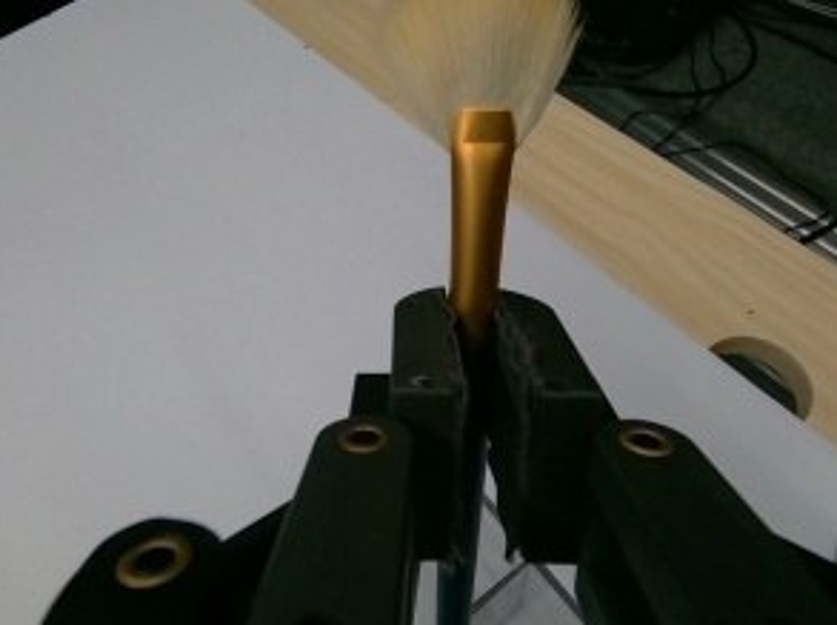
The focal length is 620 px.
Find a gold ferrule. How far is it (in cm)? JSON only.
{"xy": [484, 129], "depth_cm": 8.6}
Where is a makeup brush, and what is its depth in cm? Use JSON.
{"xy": [478, 29], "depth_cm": 8.7}
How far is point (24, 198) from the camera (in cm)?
39.4
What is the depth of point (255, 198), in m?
0.37
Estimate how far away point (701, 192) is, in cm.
35.7
